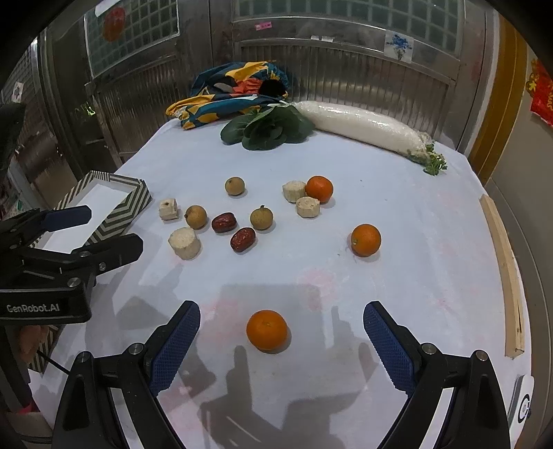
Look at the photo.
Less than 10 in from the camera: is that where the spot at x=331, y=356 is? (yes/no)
Yes
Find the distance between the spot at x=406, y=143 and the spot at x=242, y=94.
15.3 in
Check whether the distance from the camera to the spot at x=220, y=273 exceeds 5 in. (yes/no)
Yes
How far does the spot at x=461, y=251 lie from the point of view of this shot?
8.4 in
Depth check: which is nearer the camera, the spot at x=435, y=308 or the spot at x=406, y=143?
The spot at x=435, y=308
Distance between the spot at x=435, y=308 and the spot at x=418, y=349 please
6.0 in
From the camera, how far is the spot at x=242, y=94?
16.5 in
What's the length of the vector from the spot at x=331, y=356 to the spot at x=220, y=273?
5.1 in
